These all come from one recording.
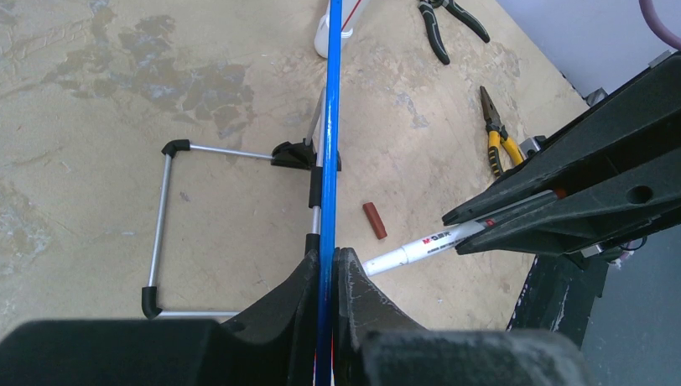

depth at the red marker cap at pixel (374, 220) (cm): 39
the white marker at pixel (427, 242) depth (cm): 18
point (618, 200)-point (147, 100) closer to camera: point (618, 200)
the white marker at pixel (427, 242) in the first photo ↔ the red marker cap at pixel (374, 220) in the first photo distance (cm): 22
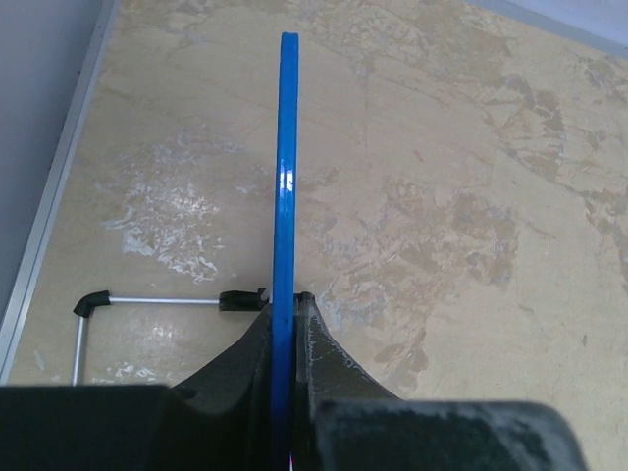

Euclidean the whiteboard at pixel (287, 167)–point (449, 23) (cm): 39
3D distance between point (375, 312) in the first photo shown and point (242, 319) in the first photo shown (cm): 3
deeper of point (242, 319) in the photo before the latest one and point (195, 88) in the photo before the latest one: point (195, 88) in the photo before the latest one
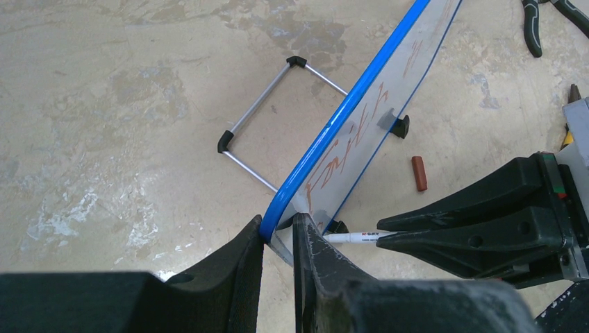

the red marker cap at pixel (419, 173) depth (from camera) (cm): 36
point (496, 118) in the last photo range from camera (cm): 41
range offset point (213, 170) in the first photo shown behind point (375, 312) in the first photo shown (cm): 26
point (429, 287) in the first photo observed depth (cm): 40
